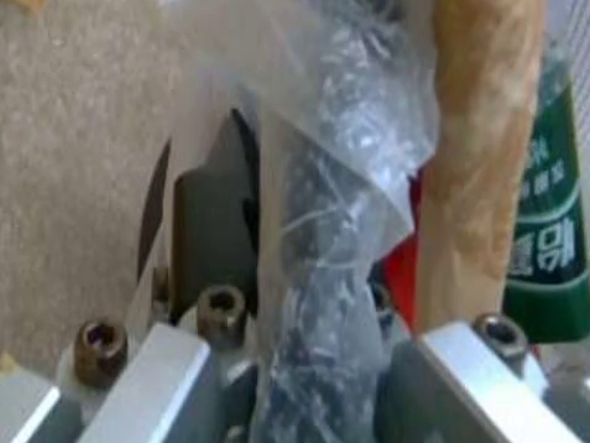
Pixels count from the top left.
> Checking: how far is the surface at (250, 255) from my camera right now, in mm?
114 millimeters
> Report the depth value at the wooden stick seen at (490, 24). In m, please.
0.105 meters
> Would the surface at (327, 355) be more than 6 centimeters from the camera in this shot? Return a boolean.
True
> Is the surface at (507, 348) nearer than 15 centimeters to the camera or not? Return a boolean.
True
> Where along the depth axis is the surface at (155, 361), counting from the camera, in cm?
8.9 centimeters
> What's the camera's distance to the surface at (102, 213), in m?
0.449 meters
